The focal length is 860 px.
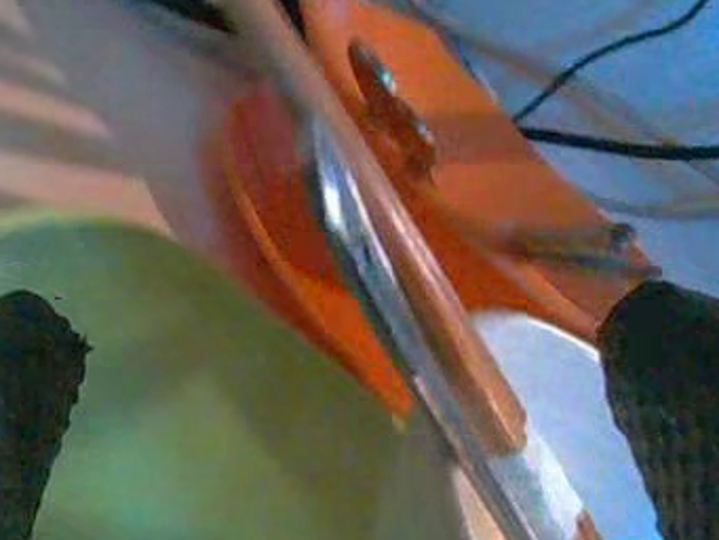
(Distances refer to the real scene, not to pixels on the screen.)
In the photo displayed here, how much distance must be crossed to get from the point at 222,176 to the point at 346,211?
0.612 ft

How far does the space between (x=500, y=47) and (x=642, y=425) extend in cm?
40.5

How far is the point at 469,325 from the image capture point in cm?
13.6

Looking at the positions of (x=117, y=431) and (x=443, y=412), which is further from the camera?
(x=117, y=431)

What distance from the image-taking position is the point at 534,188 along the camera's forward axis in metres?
0.402

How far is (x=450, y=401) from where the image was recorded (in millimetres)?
134

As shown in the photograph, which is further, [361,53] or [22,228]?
[361,53]

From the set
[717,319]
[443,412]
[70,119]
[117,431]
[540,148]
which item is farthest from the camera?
[540,148]

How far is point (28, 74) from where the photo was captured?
25.0 cm

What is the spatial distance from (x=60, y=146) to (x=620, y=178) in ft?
1.156

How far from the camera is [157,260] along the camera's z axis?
20.4 centimetres

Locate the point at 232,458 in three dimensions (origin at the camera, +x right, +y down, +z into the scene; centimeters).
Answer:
(-2.8, 4.2, 18.7)

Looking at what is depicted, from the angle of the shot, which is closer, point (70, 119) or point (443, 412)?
point (443, 412)

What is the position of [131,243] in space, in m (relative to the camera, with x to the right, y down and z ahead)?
(-0.055, -0.006, 0.200)

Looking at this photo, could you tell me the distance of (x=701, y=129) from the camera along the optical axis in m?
0.474

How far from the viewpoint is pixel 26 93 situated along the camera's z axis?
0.798ft

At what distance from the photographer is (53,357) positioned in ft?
0.304

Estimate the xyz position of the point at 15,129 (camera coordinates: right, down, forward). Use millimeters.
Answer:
(-95, -39, 228)

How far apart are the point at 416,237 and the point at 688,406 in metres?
0.049

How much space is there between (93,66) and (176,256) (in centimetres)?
10.9

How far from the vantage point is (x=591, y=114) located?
478 millimetres

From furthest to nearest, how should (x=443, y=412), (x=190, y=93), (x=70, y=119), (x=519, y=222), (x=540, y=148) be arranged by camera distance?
(x=540, y=148), (x=519, y=222), (x=190, y=93), (x=70, y=119), (x=443, y=412)
